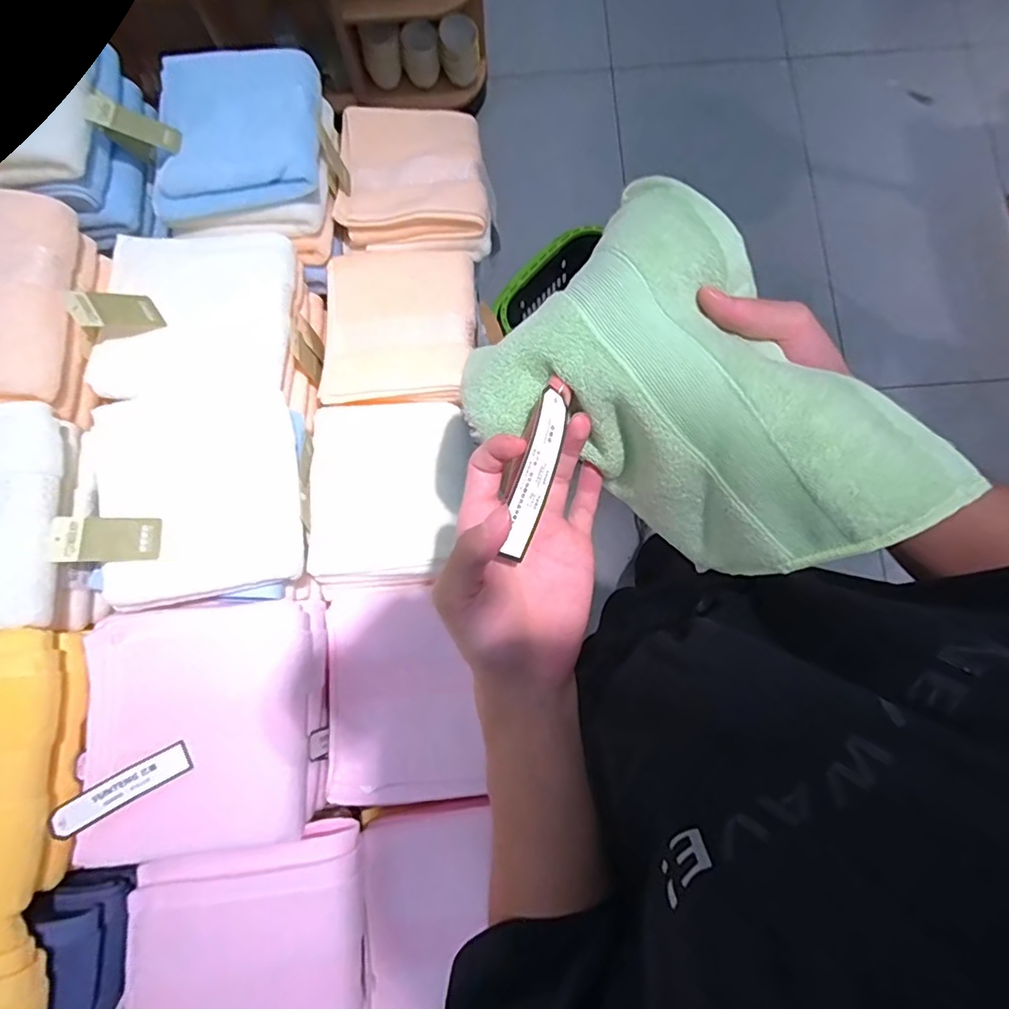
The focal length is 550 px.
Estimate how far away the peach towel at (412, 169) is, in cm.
65.1
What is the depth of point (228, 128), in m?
0.557
